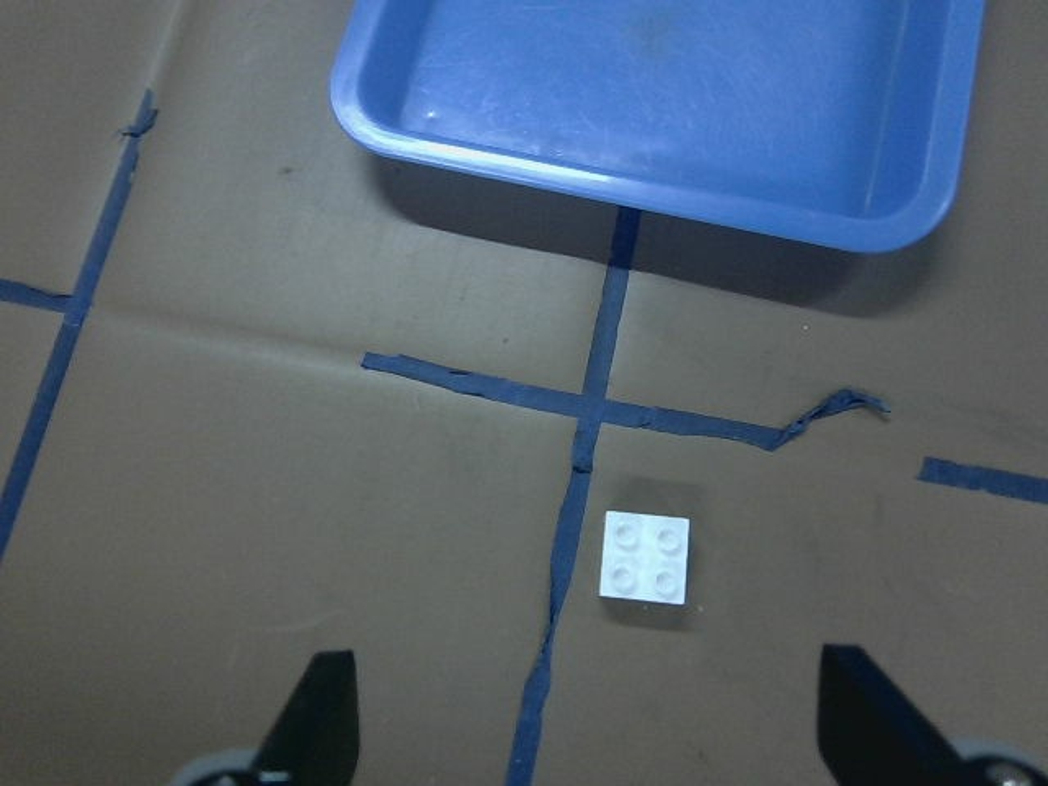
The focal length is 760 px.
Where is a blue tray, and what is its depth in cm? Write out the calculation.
Location: (788, 118)
Opposite edges: (343, 125), (965, 125)
Size in the image = 965 - 343 = 622 px
True size ~ 25.4 cm
Distance from the camera = focal length * true size / size in the image = 760 * 25.4 / 622 = 31.0 cm
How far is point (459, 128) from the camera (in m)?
0.352
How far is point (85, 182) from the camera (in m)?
0.362
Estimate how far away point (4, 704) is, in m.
0.307
